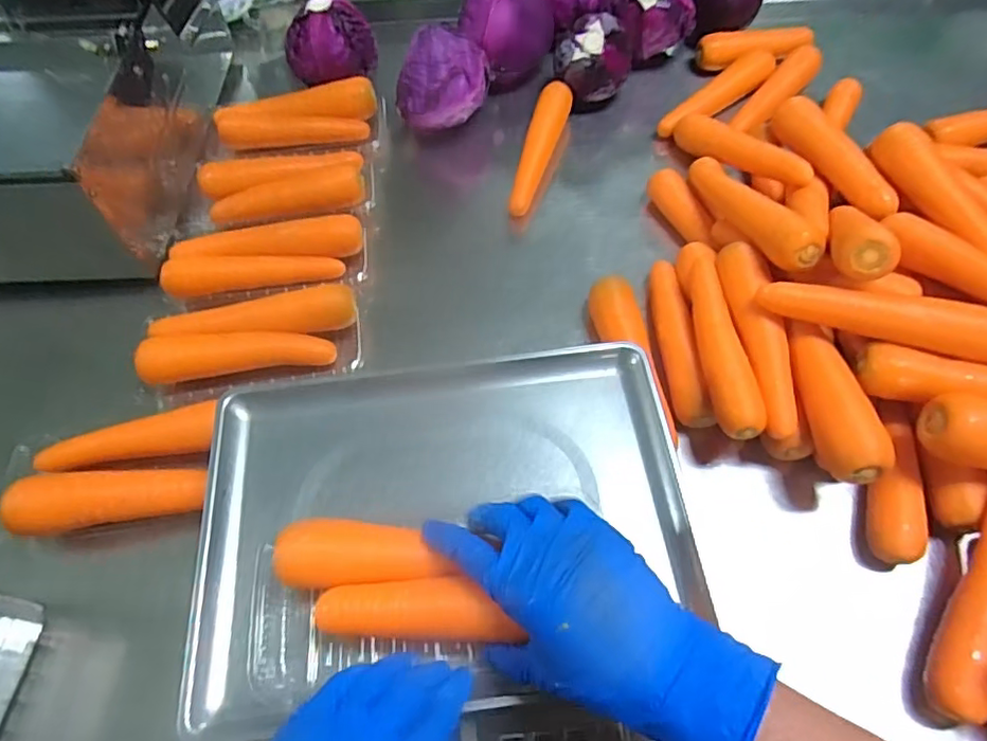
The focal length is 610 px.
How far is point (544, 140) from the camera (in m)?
0.760
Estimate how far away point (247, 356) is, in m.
0.578
